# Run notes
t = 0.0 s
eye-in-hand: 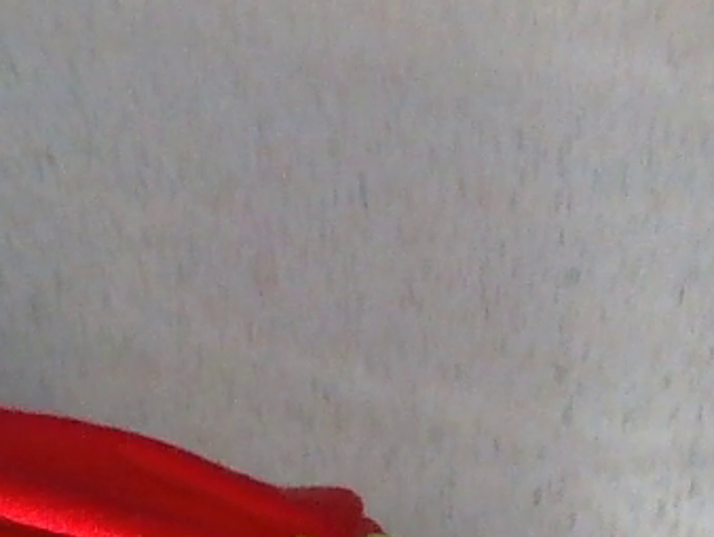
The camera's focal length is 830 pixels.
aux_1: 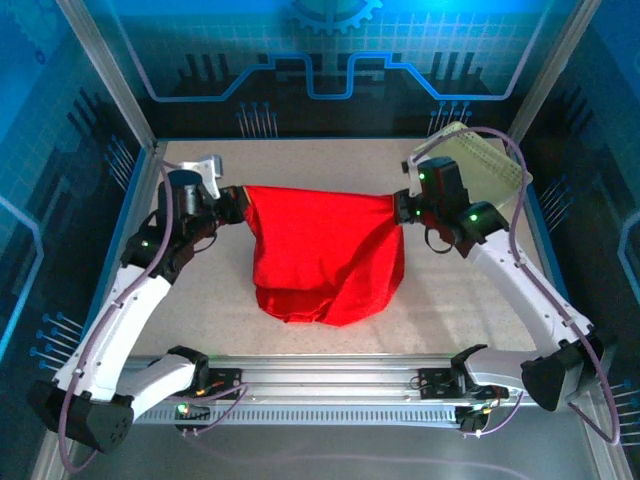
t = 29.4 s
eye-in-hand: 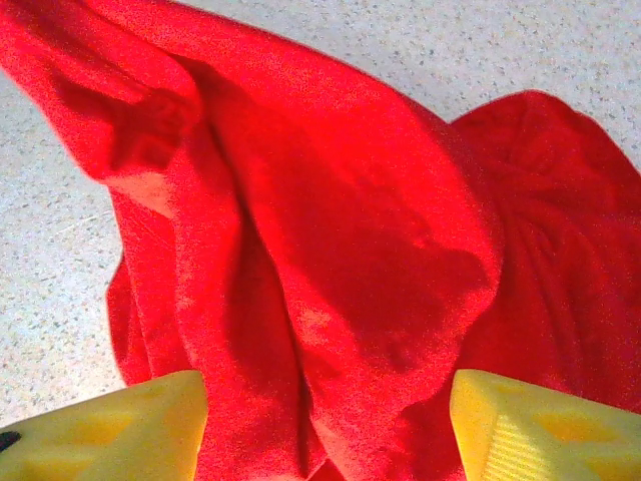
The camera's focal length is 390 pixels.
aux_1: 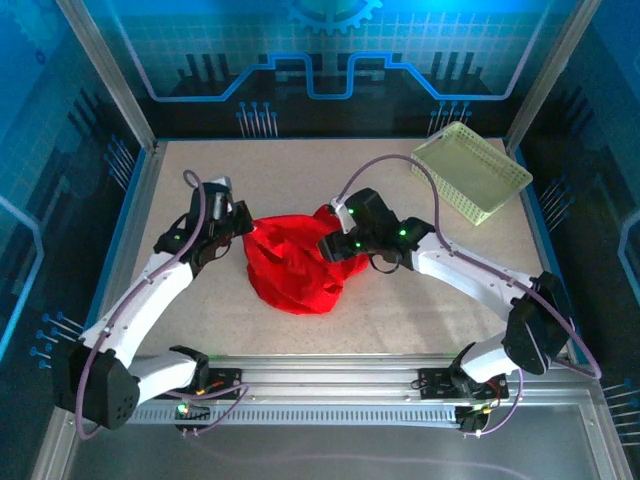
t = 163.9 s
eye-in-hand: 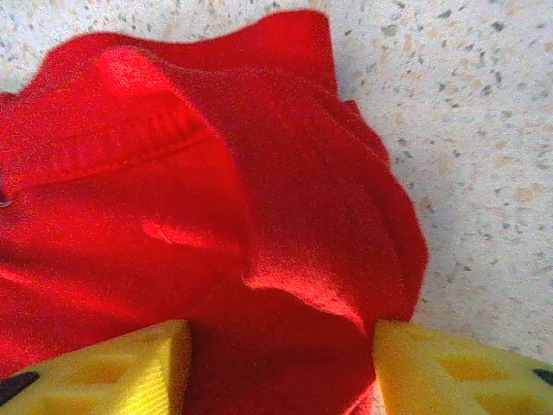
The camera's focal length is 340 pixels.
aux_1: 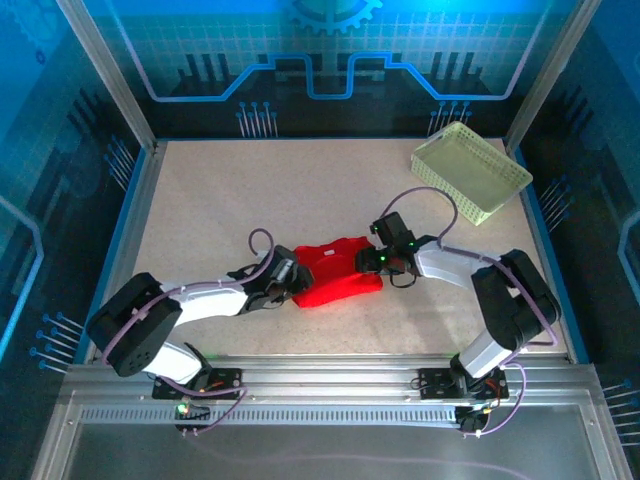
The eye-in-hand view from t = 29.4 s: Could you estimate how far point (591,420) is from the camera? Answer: 67 mm
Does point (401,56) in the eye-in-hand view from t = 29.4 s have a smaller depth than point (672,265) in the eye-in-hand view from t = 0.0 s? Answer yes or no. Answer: yes
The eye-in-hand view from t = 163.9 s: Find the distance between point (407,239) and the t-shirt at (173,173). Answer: 77 mm
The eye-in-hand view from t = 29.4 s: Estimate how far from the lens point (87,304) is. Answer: 308 mm
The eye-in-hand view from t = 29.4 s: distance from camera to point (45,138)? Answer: 367 mm
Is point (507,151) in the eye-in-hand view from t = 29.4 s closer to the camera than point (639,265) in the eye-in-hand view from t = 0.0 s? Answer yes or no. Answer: yes
